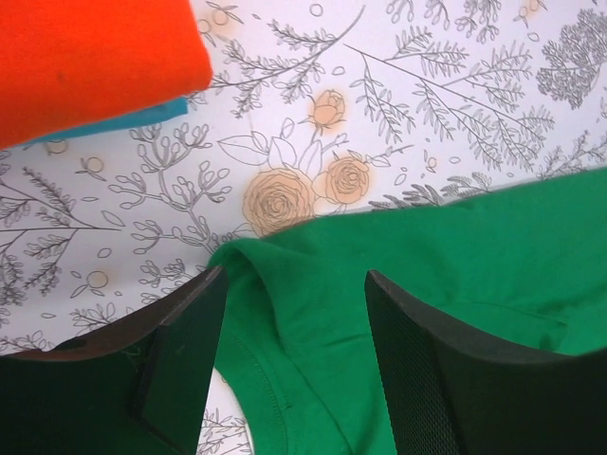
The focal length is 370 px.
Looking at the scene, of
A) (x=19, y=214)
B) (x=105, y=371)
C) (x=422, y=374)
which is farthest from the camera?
(x=19, y=214)

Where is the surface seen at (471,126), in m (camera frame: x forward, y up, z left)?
(0.225, 0.064, -0.107)

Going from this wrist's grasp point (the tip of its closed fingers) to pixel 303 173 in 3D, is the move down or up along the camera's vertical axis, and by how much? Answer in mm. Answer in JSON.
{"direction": "up", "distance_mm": 48}

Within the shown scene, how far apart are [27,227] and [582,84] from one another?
0.336m

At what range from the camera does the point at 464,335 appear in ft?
0.267

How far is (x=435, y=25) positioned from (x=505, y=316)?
7.69 inches

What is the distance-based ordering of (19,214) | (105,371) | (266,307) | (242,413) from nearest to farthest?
1. (105,371)
2. (19,214)
3. (266,307)
4. (242,413)

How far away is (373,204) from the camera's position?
0.709 ft

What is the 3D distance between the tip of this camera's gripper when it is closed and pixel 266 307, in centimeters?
5.7

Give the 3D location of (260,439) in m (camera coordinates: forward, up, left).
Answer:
(0.226, -0.128, 0.022)

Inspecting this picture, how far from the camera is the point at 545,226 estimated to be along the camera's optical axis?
0.830 ft

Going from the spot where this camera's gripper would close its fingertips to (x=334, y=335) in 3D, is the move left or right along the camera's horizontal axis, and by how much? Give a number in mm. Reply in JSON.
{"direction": "right", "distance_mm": 23}

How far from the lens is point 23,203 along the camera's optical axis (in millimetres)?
161

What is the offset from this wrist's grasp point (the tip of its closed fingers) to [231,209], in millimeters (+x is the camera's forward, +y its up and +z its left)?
(42, 29, 31)

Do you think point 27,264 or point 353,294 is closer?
point 27,264

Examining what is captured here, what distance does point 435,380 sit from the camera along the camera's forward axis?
0.073m

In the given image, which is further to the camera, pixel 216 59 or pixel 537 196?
pixel 537 196

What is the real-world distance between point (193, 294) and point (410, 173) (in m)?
0.155

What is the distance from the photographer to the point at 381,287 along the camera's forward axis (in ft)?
0.390

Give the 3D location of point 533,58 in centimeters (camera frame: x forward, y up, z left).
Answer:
(22.9, 10.8, -14.8)

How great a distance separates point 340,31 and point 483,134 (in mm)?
111

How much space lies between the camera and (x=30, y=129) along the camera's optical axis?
5.01 inches

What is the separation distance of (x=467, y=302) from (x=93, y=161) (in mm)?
233

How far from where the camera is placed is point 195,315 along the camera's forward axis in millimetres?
108

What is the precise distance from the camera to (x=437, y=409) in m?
0.072

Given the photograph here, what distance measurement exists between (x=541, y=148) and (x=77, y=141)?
27.5cm
